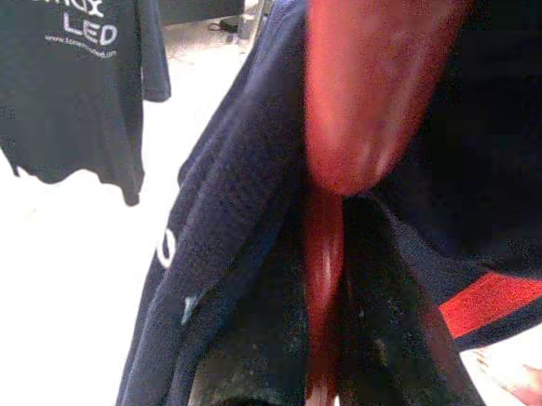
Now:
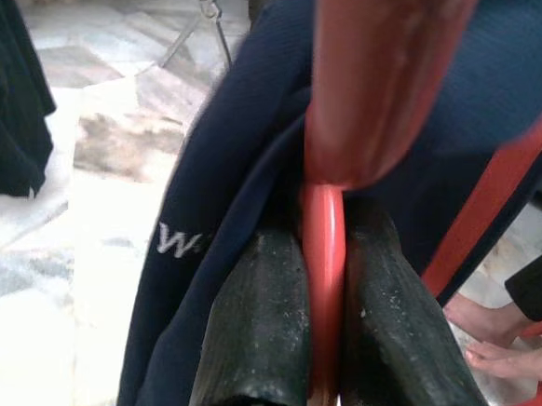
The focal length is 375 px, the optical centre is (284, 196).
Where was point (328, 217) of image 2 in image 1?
moved
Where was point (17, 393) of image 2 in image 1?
out of view
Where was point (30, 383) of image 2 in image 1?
out of view
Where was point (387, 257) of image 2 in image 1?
on the gripper
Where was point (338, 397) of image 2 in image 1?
on the gripper
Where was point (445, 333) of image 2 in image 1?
on the gripper
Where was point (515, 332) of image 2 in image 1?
out of view
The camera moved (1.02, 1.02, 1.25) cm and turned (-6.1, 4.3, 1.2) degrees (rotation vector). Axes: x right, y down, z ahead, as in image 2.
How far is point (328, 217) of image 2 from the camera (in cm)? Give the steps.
Same point in image 1: it moved, so can't triangulate
Depth ≈ 6.9 cm
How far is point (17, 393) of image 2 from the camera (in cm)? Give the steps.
Same point in image 1: out of view, so can't triangulate
Depth ≈ 63.6 cm
